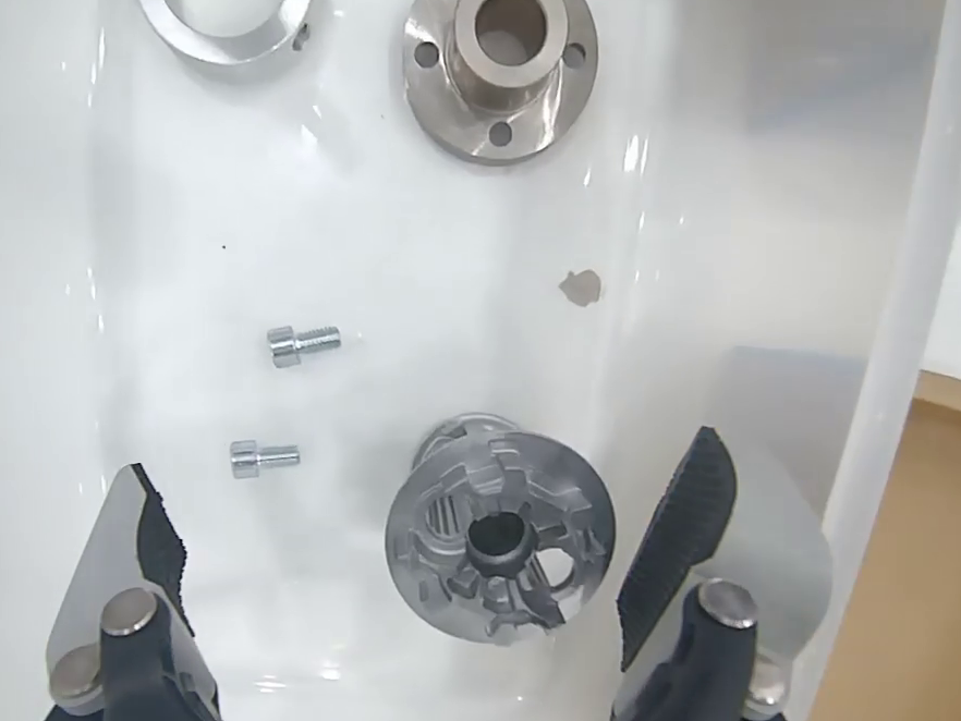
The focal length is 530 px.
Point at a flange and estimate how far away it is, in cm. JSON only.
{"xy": [498, 33], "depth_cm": 15.0}
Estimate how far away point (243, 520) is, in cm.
19.1
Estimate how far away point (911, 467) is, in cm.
19.4
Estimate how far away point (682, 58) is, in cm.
15.6
